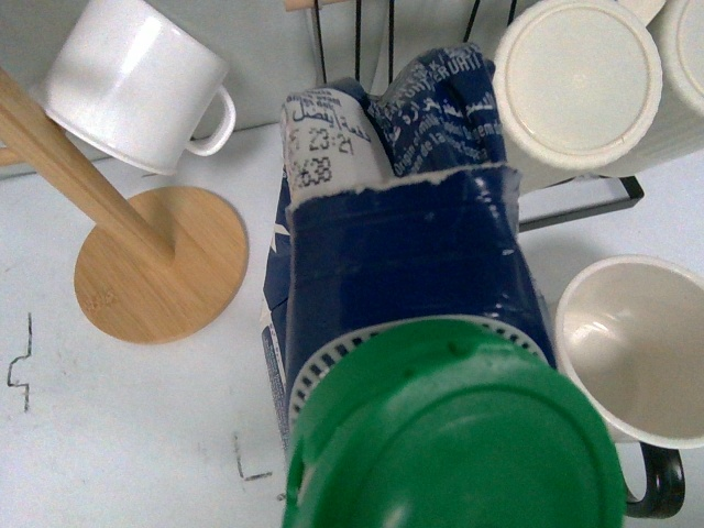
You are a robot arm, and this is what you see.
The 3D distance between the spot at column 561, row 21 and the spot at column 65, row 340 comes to 14.1 inches.
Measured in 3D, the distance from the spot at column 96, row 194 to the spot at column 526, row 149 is 8.6 inches.
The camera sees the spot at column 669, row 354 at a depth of 10.0 inches.
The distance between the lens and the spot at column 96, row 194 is 9.3 inches.
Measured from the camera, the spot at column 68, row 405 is 11.6 inches away.
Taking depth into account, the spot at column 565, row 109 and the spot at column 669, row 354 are 6.6 inches apart.
